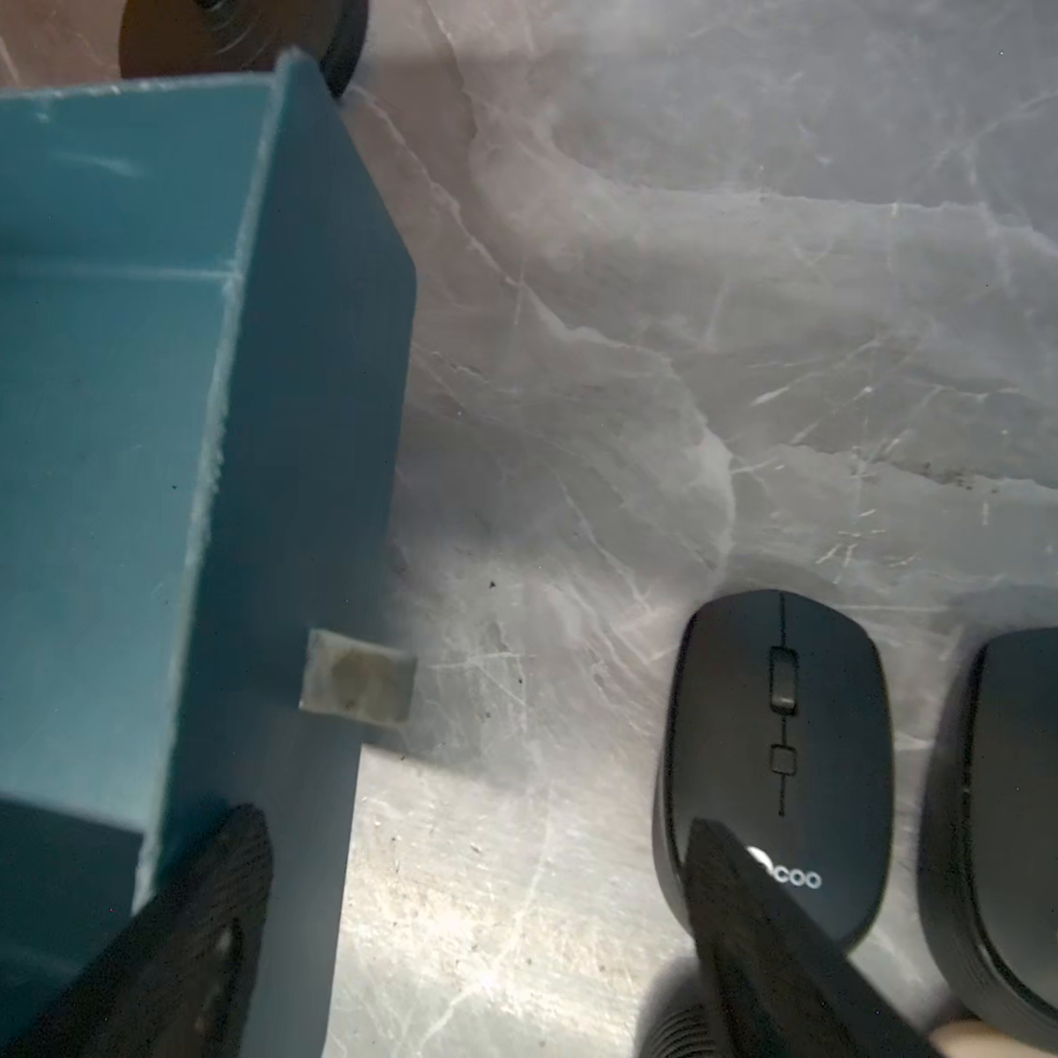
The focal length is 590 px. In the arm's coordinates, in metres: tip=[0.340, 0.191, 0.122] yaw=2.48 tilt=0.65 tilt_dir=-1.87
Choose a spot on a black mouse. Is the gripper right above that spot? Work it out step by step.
Black mouse: at (775, 758)
Spot straight below the gripper: (566, 724)
Offset right in the picture ~ 0.059 m
Offset up in the picture ~ -0.001 m
Picture right, in the arm's axes = (cos(yaw), sin(yaw)) = (cos(2.48), sin(2.48)) = (-0.789, 0.614)
Picture up, in the arm's axes = (-sin(yaw), cos(yaw)) = (-0.614, -0.789)
Move = offset right * picture right + offset up * picture up = 0.059 * (-0.789, 0.614) + (-0.001) * (-0.614, -0.789) = (-0.046, 0.037) m
New position = tip + move = (0.340, 0.191) + (-0.046, 0.037) = (0.294, 0.228) m
Distance to move = sqrt((-0.046)**2 + 0.037**2) = 0.059 m
Lined up (within 0.02 m)? 0.059 >= 0.02, so no
